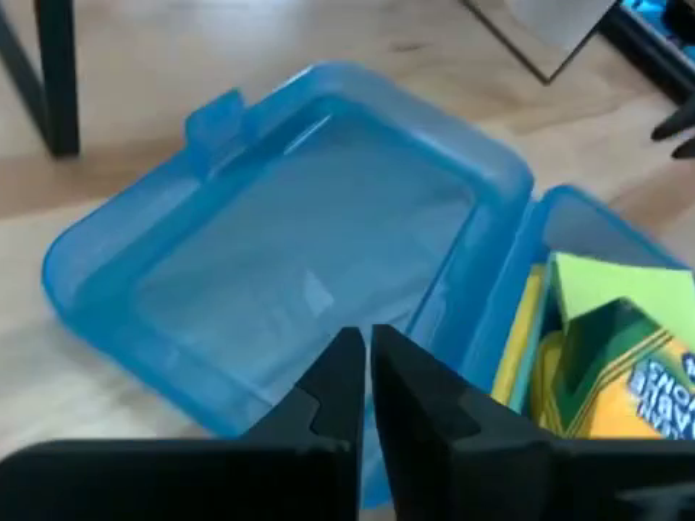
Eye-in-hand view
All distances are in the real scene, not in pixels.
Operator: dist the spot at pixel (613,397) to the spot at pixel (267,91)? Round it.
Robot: 0.23 m.
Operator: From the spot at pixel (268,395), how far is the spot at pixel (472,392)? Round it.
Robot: 0.12 m.
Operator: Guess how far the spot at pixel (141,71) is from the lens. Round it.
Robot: 0.24 m.
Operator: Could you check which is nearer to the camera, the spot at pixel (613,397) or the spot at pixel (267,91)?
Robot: The spot at pixel (613,397).
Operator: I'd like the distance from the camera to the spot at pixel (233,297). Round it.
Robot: 0.19 m.
